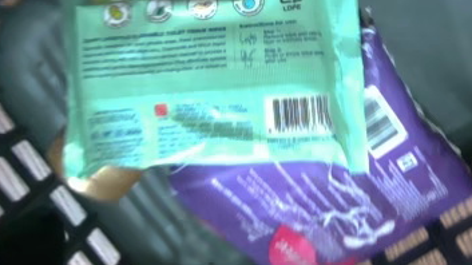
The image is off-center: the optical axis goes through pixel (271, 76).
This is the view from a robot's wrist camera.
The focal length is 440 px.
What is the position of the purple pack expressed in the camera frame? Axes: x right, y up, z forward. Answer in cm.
(2.1, -7.1, 22.0)
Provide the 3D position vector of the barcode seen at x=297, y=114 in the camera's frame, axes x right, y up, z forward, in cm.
(1.1, -1.5, 17.6)
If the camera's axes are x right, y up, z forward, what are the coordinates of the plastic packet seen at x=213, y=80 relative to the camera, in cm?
(-2.4, -0.1, 17.8)
